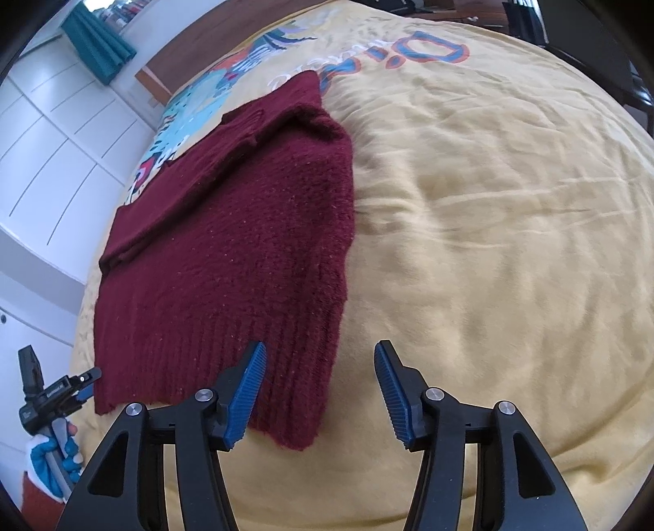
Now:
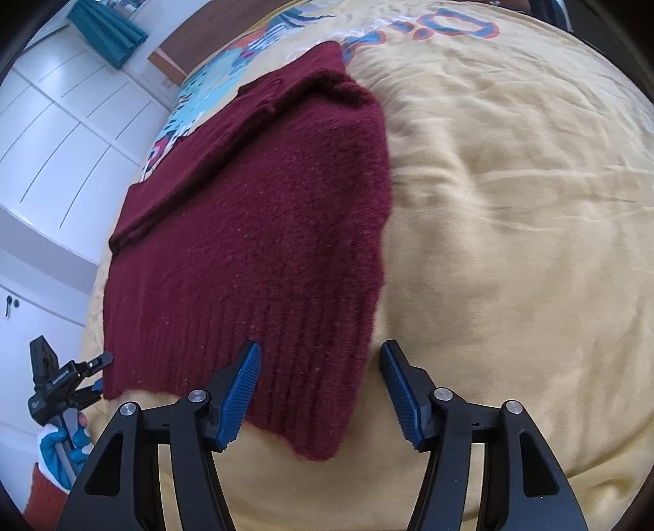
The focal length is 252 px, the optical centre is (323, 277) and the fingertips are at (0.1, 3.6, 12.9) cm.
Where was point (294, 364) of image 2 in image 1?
[275, 369]
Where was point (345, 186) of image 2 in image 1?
[315, 217]
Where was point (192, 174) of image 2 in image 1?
[180, 201]
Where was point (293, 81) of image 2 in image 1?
[273, 114]
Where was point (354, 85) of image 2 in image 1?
[328, 120]
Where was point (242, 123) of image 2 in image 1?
[226, 155]
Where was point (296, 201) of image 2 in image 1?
[274, 230]
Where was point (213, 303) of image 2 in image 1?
[204, 320]
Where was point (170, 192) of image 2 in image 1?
[159, 218]
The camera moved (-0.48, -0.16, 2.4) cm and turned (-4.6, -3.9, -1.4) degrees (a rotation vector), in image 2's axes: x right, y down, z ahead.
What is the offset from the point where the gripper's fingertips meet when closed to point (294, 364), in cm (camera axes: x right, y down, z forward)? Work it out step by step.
Match in image 1: (275, 369)
Lens distortion: too large to triangulate
Estimated depth: about 11.8 cm
Right of the camera: about -1.4 cm
Down from the camera: about 4.3 cm
From the fingertips = (right, down, depth) - fingertips = (-1.4, 4.3, 11.8) - (0.1, 3.6, 12.9) = (-1.5, 0.7, -1.1) cm
Between the fingers? yes
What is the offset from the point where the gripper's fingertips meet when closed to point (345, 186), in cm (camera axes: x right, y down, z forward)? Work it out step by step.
Match in image 1: (315, 217)
Lens distortion: too large to triangulate
Estimated depth: about 13.5 cm
Right of the camera: about 1.2 cm
Down from the camera: about -5.2 cm
From the fingertips = (right, down, depth) - fingertips = (1.2, -5.2, 13.5) - (0.1, 3.6, 12.9) = (1.1, -8.8, 0.6) cm
Between the fingers? no
